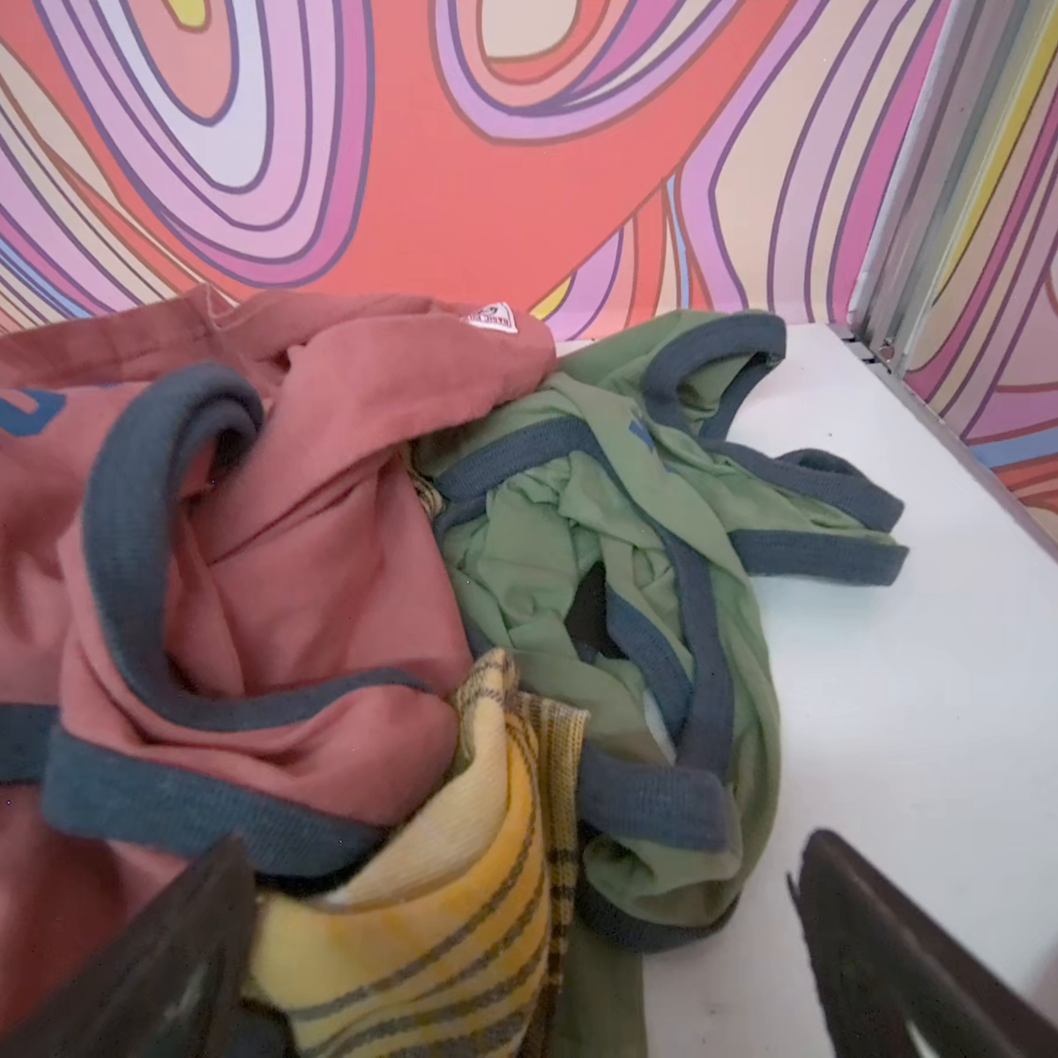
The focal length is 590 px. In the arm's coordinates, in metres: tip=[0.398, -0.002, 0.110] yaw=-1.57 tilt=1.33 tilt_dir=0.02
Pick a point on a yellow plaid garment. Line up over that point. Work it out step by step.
Yellow plaid garment: pixel (400, 964)
Going straight down, the gripper lands at: (518, 962)
Error right in the image ≈ -0.024 m
Error up in the image ≈ -0.002 m
Image right, in the arm's axes = (cos(yaw), sin(yaw)) = (cos(-1.57), sin(-1.57)) = (0.001, -1.000)
Image up, in the arm's axes = (-sin(yaw), cos(yaw)) = (1.000, 0.001)
Move = error right · image right + error up · image up = -0.024 · (0.001, -1.000) + (-0.002) · (1.000, 0.001) = (-0.002, 0.024) m
Goal = tip + move = (0.398, -0.002) + (-0.002, 0.024) = (0.396, 0.022) m
Distance to move = √((-0.002)² + 0.024²) = 0.024 m
Lined up to begin with (within 0.02 m)? 0.024 ≥ 0.02, so no
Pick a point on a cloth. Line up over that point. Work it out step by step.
Cloth: pixel (88, 589)
Going straight down, the gripper lands at: (518, 962)
Error right in the image ≈ -0.088 m
Error up in the image ≈ 0.048 m
Image right, in the arm's axes = (cos(yaw), sin(yaw)) = (cos(-1.57), sin(-1.57)) = (0.001, -1.000)
Image up, in the arm's axes = (-sin(yaw), cos(yaw)) = (1.000, 0.001)
Move = error right · image right + error up · image up = -0.088 · (0.001, -1.000) + 0.048 · (1.000, 0.001) = (0.048, 0.088) m
Goal = tip + move = (0.398, -0.002) + (0.048, 0.088) = (0.446, 0.086) m
Distance to move = √(0.048² + 0.088²) = 0.100 m
Lined up to begin with (within 0.02 m)? 0.100 ≥ 0.02, so no
